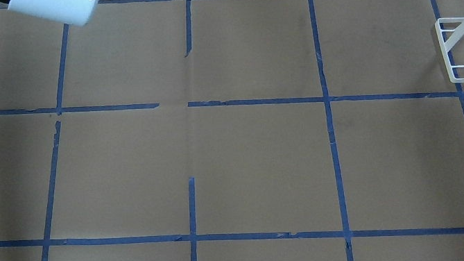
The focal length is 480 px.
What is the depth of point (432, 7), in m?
0.942
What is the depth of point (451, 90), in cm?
86.7
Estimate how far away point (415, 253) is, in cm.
75.6
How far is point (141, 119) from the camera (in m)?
0.875
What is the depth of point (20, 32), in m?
0.973
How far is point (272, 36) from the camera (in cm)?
93.5
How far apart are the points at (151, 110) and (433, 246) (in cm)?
51.5
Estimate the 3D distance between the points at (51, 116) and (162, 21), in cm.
28.3
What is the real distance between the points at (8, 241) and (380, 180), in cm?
62.4
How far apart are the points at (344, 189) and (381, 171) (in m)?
0.070
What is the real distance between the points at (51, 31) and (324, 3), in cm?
54.3
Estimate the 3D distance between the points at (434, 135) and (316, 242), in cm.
28.3
